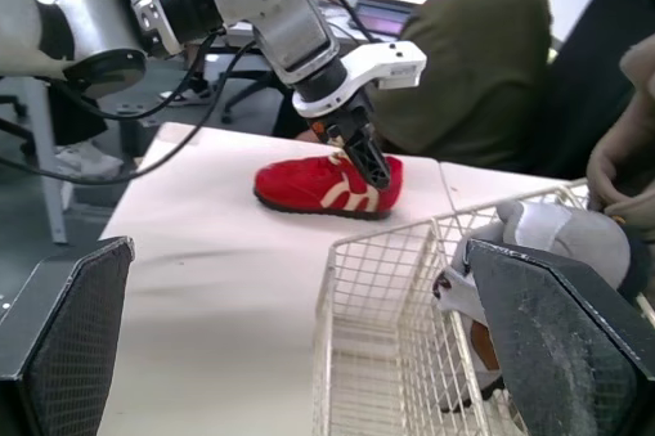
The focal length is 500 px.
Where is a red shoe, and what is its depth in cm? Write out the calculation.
Location: (322, 184)
Edges: (255, 179), (401, 190)
Apparent span = sqrt((401 - 255)**2 + (190 - 179)**2) = 146 px
Real span ~ 16.1 cm
Depth = focal length * real span / apparent span = 500 * 16.1 / 146 = 55.1 cm
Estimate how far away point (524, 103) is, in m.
0.836
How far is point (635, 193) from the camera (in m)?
0.280
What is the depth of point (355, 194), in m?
0.538
